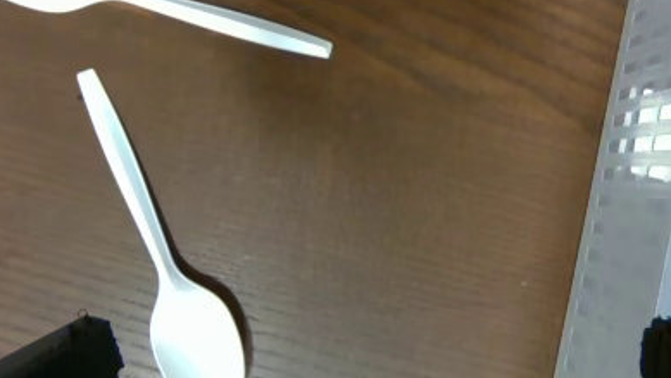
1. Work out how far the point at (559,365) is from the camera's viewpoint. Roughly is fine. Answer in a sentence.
The range from the camera to the point at (559,365) is 28 cm.
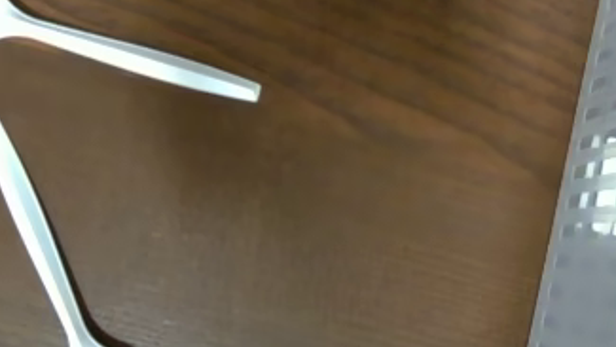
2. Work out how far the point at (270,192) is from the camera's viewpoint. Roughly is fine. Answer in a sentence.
The range from the camera to the point at (270,192) is 27 cm.
